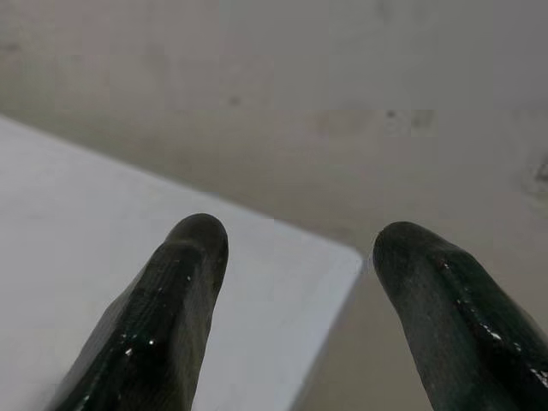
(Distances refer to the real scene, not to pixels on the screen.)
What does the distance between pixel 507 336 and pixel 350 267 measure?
0.315 m

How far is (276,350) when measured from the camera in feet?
0.834

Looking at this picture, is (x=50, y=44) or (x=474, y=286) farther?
(x=50, y=44)

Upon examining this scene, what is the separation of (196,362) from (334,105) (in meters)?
0.442

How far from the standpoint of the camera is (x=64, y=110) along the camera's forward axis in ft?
2.844

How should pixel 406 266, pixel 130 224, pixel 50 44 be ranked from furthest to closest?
pixel 50 44
pixel 130 224
pixel 406 266

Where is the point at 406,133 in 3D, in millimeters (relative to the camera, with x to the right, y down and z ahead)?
(165, -90, 441)

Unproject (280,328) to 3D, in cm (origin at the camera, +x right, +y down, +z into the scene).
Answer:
(0.3, 9.8, 27.4)

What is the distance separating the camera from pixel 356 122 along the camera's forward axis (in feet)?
1.525

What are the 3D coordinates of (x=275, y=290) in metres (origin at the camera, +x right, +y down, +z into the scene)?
(-0.001, 0.079, 0.315)

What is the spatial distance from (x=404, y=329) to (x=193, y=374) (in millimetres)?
52

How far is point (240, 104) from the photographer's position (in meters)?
0.539

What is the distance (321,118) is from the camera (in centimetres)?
48.5

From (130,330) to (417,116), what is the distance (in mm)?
442

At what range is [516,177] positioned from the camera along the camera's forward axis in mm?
401

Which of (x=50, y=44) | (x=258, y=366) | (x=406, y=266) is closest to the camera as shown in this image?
(x=406, y=266)

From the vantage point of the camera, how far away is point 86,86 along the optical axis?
82.7 cm

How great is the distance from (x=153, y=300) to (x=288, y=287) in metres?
0.270

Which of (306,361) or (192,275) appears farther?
(306,361)

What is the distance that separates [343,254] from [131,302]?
34.2 centimetres

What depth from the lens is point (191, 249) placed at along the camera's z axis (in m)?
0.075

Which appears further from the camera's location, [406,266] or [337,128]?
[337,128]

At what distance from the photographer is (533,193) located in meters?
0.398
